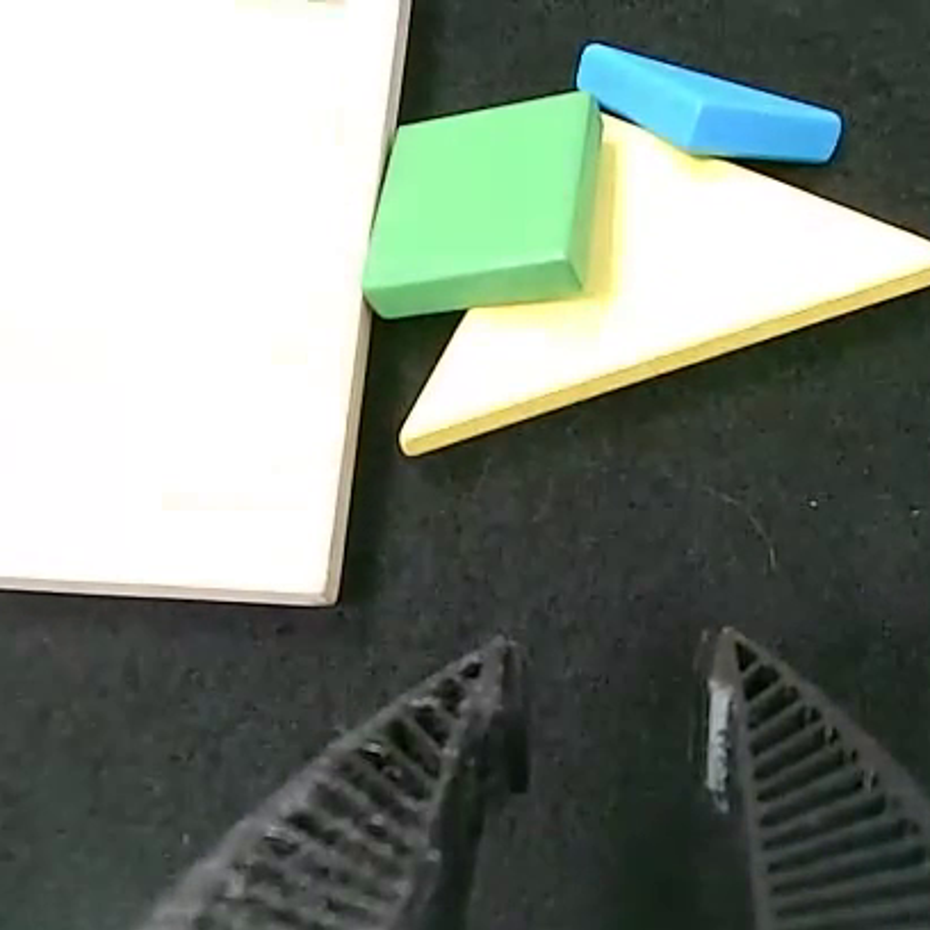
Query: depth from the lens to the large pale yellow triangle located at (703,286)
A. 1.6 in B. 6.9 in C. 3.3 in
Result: B. 6.9 in
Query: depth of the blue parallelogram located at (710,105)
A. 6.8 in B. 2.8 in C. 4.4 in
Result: A. 6.8 in
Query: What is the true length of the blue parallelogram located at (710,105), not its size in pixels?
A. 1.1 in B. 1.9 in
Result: B. 1.9 in
